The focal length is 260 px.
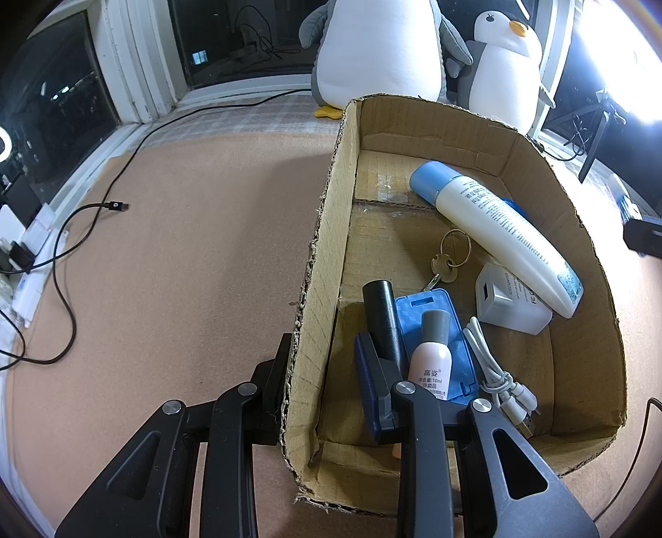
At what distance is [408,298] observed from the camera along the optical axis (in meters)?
0.14

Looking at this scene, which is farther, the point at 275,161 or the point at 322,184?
the point at 275,161

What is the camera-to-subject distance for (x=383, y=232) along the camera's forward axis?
17.3 centimetres

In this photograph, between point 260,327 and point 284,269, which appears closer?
point 260,327

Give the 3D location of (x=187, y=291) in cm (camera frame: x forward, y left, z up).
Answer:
(15.7, 9.4, -1.0)

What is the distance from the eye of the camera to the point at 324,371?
0.12 metres

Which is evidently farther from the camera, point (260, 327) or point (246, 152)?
point (246, 152)

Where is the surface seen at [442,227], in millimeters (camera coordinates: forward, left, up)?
(174, -86, 36)

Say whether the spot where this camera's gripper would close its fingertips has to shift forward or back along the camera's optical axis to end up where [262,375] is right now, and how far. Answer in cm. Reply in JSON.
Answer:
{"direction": "back", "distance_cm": 4.3}

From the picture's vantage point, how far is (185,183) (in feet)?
0.72

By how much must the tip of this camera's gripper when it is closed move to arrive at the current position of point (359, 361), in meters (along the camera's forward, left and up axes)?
(-0.027, -0.014, -0.001)

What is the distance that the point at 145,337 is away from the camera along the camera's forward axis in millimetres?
139

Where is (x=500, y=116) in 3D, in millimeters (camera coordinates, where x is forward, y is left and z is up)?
(233, -234, 215)

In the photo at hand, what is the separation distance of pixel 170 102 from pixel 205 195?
0.36m

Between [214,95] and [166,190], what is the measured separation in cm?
28.1

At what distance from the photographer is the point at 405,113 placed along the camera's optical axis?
190 mm

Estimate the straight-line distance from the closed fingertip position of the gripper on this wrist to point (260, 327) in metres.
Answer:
0.04

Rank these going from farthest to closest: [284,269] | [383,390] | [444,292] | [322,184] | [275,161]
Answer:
[275,161] > [322,184] > [284,269] > [444,292] > [383,390]

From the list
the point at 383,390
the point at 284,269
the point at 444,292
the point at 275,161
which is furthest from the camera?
the point at 275,161

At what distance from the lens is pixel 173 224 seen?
190 millimetres

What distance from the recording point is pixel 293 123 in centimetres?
27.8

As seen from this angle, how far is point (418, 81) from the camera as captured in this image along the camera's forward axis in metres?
0.22

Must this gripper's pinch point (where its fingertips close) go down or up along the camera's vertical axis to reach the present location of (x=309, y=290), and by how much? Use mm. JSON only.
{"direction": "up", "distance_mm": 30}

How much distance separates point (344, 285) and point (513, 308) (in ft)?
0.33

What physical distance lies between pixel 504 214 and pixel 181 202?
25.5 centimetres

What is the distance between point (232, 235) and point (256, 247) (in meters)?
0.02

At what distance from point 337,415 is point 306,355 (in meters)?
0.05
